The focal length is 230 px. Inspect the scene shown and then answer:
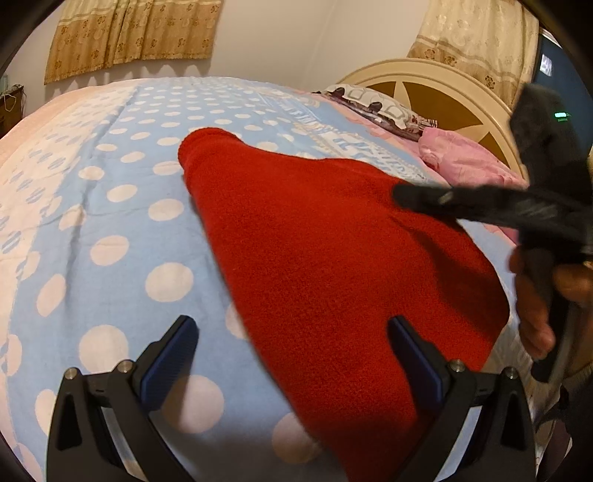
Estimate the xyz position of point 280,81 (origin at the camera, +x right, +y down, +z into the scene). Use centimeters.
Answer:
(-9.3, -164.8, 172.7)

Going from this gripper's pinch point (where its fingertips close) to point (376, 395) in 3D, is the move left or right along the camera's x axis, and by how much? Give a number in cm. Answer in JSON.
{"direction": "right", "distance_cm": 3.6}

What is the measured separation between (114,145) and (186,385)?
0.30 meters

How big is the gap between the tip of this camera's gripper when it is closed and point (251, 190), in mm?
76

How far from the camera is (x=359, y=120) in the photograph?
76.0 centimetres

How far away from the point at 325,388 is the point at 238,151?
16.7cm

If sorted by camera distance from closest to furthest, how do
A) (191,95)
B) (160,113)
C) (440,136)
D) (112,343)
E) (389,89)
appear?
(112,343), (160,113), (191,95), (440,136), (389,89)

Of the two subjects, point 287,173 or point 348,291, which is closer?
point 348,291

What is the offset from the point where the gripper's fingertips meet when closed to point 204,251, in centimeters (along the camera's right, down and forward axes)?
(-5.8, -3.6, 1.5)

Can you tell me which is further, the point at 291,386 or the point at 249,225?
the point at 249,225

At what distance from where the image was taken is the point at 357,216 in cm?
14.1

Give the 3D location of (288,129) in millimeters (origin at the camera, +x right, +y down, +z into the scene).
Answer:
(-3, -223, 369)

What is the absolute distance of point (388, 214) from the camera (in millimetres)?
154

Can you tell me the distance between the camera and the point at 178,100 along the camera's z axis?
0.40m

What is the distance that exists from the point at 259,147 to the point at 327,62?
196.2cm

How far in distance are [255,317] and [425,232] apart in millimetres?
132

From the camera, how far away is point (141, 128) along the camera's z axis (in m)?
0.26

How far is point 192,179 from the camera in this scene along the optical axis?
5.90 inches

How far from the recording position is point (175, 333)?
0.09 metres

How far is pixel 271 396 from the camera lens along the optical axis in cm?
9.7

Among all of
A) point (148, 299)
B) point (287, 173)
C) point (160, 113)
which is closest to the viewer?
point (148, 299)

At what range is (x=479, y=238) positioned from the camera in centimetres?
31.3

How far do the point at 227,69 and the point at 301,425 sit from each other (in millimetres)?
2239

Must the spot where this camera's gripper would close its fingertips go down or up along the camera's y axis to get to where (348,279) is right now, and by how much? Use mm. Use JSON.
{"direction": "up", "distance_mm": 22}

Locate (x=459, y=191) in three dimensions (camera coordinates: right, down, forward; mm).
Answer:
(93, -34, 96)

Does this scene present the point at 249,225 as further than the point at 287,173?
No

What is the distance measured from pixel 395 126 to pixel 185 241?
3.324 feet
